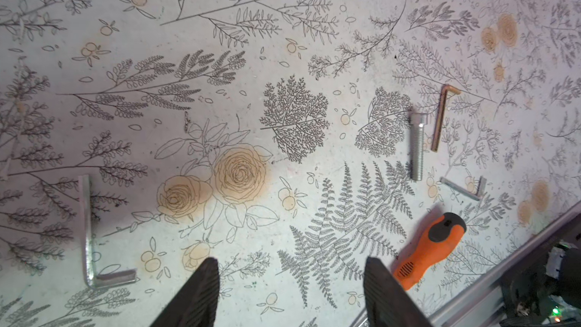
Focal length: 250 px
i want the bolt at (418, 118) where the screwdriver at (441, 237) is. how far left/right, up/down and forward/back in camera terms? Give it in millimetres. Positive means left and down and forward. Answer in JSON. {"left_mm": -18, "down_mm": 101, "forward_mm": -7}
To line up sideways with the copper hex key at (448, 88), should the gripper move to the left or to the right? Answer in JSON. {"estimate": "right"}
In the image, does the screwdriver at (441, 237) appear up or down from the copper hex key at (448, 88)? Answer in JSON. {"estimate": "down"}
